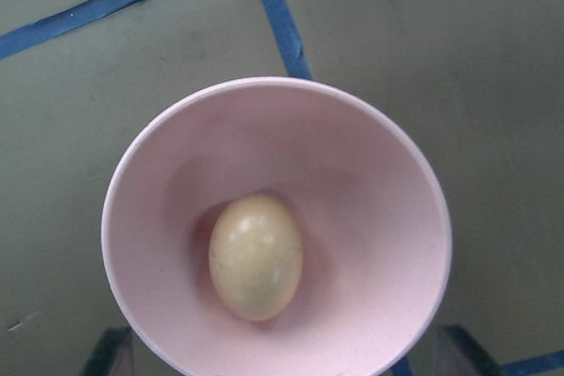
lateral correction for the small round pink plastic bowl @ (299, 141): right
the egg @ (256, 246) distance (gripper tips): 5.8 centimetres
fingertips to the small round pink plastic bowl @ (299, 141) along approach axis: 7.3 centimetres
